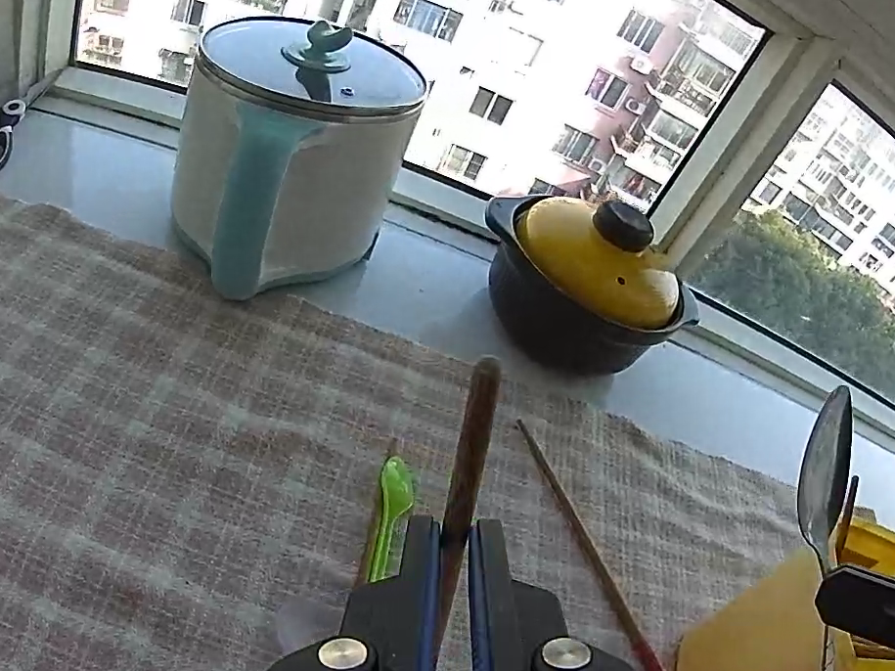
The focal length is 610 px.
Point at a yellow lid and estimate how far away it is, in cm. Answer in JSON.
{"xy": [601, 257], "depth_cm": 43.6}
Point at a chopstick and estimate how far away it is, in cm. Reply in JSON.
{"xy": [568, 509], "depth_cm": 38.7}
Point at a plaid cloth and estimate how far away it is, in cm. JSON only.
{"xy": [52, 477], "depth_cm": 26.9}
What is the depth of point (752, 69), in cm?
42.9
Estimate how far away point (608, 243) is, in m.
0.442
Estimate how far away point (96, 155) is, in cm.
44.9
